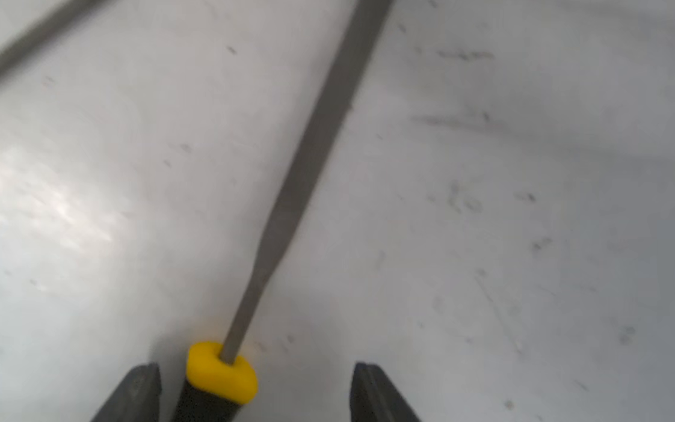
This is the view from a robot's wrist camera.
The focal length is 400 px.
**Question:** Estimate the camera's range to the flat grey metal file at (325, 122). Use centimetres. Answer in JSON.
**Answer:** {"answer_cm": 9.5}

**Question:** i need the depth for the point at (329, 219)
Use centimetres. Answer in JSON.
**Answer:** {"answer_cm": 10.0}

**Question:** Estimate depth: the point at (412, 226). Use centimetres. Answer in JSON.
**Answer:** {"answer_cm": 10.6}

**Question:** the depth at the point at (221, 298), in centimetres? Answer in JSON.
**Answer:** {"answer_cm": 9.7}

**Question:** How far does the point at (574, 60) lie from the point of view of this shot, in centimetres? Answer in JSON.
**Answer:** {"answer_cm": 10.8}

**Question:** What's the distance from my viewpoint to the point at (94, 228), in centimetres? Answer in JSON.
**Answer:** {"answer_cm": 8.5}

